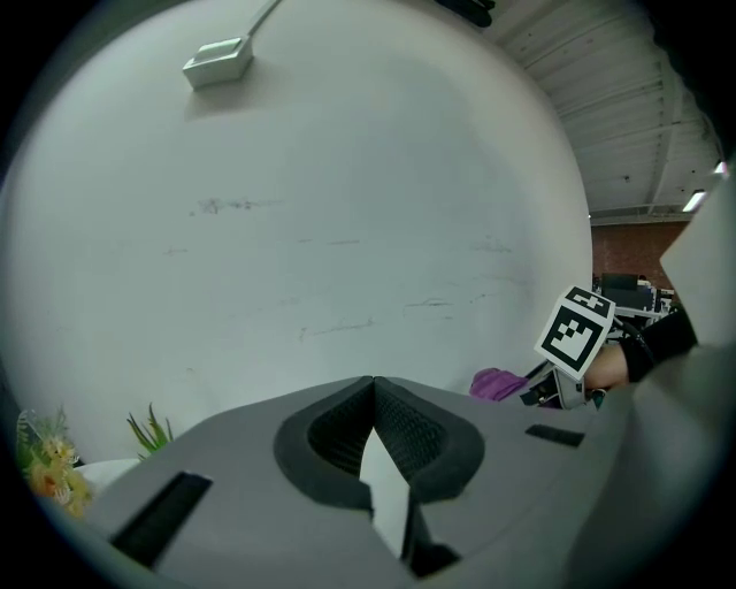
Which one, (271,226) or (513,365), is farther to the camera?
(513,365)

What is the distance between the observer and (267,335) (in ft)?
0.58

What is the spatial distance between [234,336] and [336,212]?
18.6 centimetres

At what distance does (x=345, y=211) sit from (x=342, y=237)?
3.2 cm

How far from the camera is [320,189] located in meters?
0.18

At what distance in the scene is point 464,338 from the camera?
271 millimetres

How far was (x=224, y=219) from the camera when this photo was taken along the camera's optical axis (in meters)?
0.15

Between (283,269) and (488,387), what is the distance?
33.4 cm

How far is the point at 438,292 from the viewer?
9.62 inches

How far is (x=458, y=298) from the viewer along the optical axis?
25.8cm

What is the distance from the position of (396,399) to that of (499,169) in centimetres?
45.4

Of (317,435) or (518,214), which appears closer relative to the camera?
(317,435)

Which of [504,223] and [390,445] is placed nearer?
[390,445]

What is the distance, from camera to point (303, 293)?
7.37 inches

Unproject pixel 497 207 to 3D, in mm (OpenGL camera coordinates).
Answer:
(248, 164, -274)

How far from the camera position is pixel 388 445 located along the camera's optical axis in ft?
0.27

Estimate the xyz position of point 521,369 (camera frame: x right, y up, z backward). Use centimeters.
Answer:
(41.3, -21.2, -36.1)
